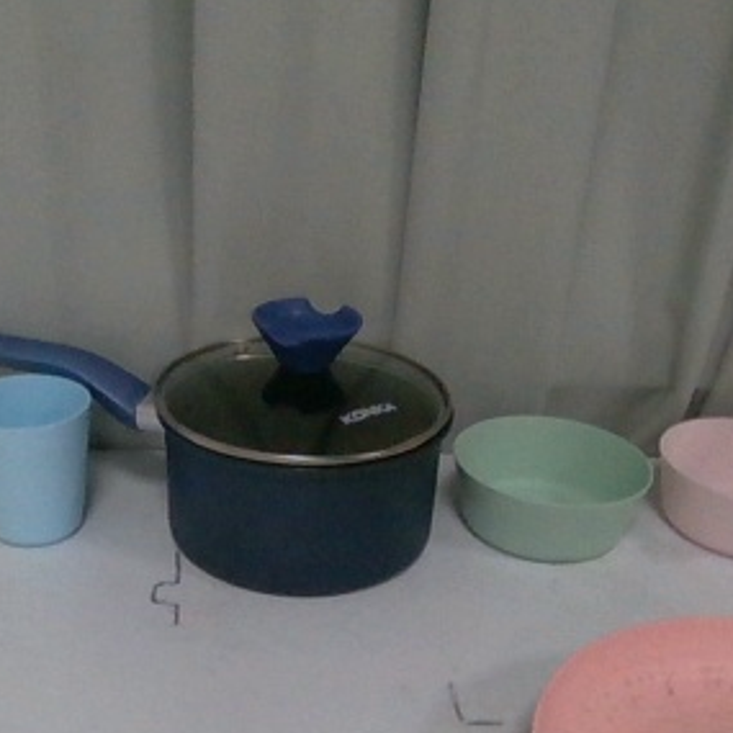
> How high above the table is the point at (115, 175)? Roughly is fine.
It's 0.20 m up.
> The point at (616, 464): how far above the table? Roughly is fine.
Its height is 0.03 m.
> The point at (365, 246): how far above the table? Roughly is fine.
Its height is 0.16 m.
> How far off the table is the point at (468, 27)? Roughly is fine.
It's 0.28 m up.
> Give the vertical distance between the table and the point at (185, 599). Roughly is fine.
It's 0.00 m up.
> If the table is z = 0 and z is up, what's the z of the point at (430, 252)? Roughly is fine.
It's 0.16 m up.
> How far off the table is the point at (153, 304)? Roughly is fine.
Its height is 0.12 m.
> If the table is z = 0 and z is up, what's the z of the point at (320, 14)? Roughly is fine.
Its height is 0.29 m.
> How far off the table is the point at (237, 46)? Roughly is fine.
Its height is 0.27 m.
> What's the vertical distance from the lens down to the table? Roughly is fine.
It's 0.33 m up.
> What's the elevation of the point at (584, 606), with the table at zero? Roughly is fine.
It's 0.00 m up.
